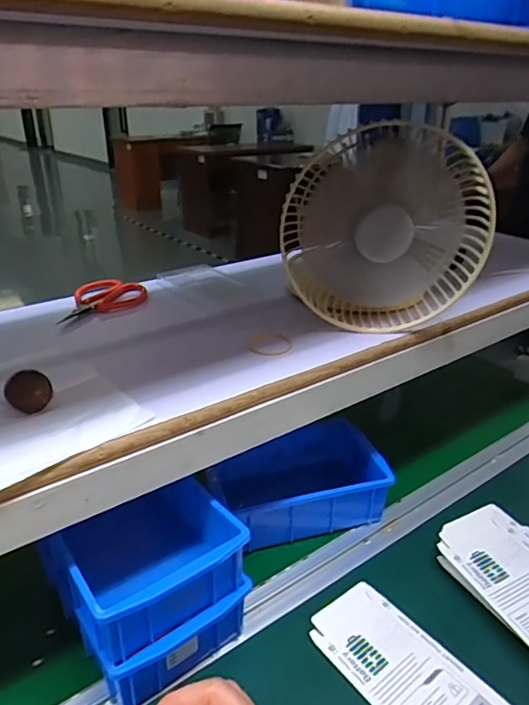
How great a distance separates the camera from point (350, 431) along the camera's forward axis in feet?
2.219

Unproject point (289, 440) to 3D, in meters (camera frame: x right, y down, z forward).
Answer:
(0.030, 0.108, 0.664)

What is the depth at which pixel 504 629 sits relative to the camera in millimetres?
496

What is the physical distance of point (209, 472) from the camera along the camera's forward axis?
58.8cm

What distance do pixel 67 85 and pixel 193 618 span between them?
0.391 metres

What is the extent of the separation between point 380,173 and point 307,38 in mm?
219

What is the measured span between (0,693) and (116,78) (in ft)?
2.587

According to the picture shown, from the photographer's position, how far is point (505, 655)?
1.556 ft

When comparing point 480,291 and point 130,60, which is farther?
point 480,291

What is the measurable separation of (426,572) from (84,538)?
0.343 meters

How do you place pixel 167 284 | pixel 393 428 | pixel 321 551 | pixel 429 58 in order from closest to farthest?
pixel 429 58 < pixel 321 551 < pixel 167 284 < pixel 393 428

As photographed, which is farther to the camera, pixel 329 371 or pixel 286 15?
pixel 329 371

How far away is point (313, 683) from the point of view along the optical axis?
0.455 metres

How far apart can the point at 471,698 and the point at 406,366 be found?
295 mm

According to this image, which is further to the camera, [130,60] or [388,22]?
[388,22]

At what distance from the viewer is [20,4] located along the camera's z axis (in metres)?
0.221

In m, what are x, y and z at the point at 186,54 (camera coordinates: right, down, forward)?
(-0.044, -0.168, 0.305)

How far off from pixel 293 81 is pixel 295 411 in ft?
0.874

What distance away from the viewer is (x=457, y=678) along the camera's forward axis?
456 millimetres

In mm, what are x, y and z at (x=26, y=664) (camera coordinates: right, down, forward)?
(-325, 426, 738)

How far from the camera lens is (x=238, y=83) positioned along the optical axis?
1.103ft

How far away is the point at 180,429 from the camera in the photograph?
0.409 meters

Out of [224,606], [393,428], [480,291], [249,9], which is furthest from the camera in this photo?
[393,428]
